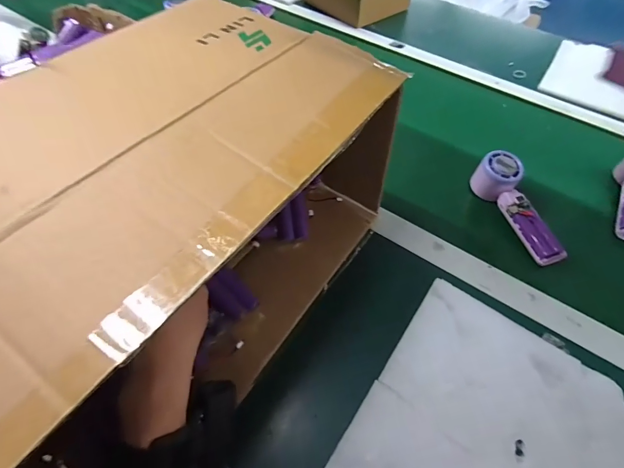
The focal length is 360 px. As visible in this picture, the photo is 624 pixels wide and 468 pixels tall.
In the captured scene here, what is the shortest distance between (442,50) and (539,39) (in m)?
0.21

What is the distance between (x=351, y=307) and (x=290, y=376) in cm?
9.7

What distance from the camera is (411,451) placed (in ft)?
1.08

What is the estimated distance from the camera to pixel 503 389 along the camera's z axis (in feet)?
1.16

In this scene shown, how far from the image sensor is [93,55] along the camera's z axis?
31.5cm

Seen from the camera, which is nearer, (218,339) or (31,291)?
(31,291)

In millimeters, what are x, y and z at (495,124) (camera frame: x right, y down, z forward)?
(337, -200, 619)

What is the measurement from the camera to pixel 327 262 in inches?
17.64

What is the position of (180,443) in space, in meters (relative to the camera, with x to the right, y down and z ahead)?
(-0.094, 0.152, 0.280)

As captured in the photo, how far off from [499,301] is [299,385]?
0.25 meters

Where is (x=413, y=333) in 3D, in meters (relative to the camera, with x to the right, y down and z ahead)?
(0.111, 0.106, 0.385)

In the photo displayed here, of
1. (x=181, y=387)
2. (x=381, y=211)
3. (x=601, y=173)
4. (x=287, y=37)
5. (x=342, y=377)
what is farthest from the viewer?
(x=601, y=173)

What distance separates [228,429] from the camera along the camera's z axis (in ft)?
1.04

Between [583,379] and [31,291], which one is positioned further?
[583,379]

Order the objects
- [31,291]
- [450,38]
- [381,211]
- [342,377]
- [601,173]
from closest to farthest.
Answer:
[31,291] → [342,377] → [381,211] → [601,173] → [450,38]

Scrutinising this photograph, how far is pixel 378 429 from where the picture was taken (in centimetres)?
34.0

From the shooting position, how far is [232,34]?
0.34 m

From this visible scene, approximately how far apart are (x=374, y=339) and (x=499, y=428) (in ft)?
0.46

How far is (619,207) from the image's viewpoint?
1.578 feet

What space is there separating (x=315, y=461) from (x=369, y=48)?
2.544ft

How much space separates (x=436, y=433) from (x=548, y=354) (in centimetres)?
15.2

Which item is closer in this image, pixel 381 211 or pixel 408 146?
pixel 381 211

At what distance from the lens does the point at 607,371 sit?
0.36m
